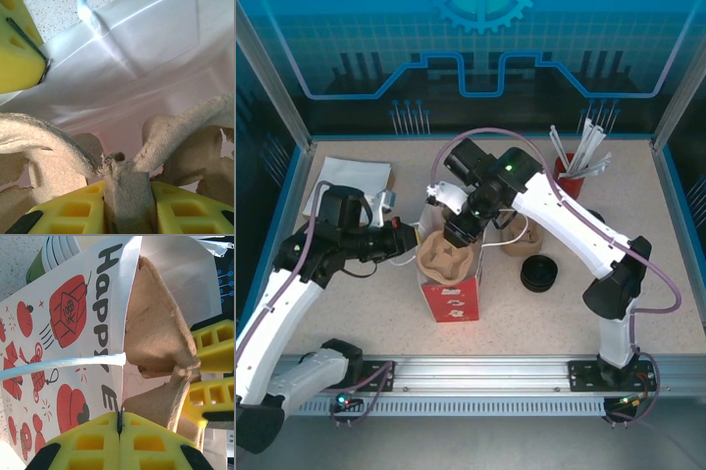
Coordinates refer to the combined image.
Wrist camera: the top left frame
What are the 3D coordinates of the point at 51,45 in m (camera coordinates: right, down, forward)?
(-0.027, -0.030, 0.081)

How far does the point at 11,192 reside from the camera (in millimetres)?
113

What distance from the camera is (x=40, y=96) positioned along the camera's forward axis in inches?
4.25

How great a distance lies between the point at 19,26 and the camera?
0.251 ft

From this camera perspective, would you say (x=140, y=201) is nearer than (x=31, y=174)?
Yes

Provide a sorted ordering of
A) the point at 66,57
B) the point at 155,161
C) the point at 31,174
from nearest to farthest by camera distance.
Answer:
the point at 155,161, the point at 66,57, the point at 31,174

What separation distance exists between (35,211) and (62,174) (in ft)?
0.134

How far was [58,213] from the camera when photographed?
63mm

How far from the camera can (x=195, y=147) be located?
0.098 metres

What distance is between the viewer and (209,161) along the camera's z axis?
10.2cm

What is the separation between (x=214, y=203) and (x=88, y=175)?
0.147 feet

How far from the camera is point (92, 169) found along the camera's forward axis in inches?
2.55

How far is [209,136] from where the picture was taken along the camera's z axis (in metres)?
0.097

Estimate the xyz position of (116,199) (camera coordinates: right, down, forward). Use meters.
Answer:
(0.000, 0.027, 0.062)

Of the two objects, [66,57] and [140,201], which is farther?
[66,57]

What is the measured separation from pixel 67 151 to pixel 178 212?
0.045m

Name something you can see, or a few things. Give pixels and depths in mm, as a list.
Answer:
- carrier (205, 146): 99 mm
